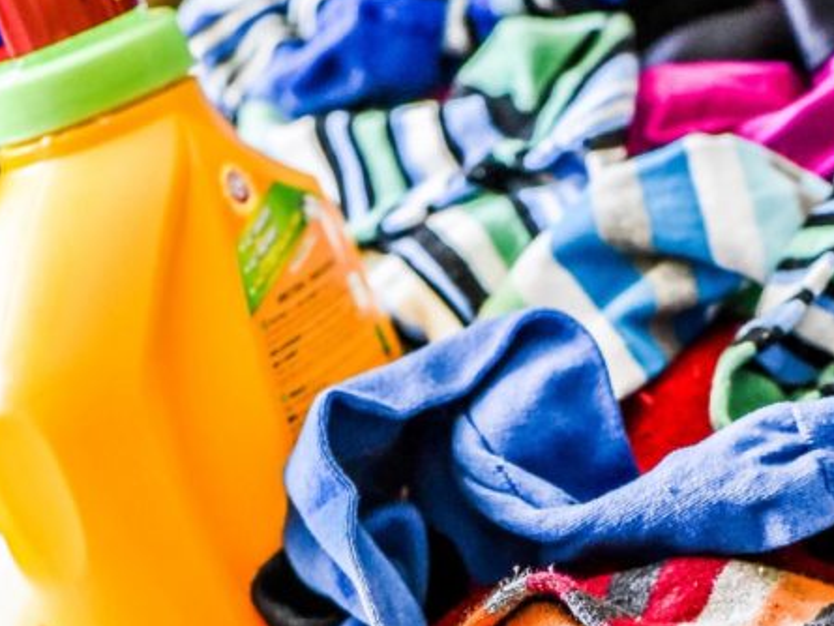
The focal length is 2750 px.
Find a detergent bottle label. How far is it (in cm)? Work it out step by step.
Position in the image: (308, 298)
Endpoints: (276, 182), (330, 385)
Size in the image = sqrt((330 - 276)^2 + (385 - 182)^2) = 210 px
True size: about 7.4 cm
Depth = focal length * true size / size in the image = 2750 * 7.4 / 210 = 96.9 cm
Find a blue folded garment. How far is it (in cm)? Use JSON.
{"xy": [572, 478], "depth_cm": 96.8}
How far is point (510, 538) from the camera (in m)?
0.946
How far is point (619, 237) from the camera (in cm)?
102.3
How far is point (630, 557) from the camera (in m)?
0.933
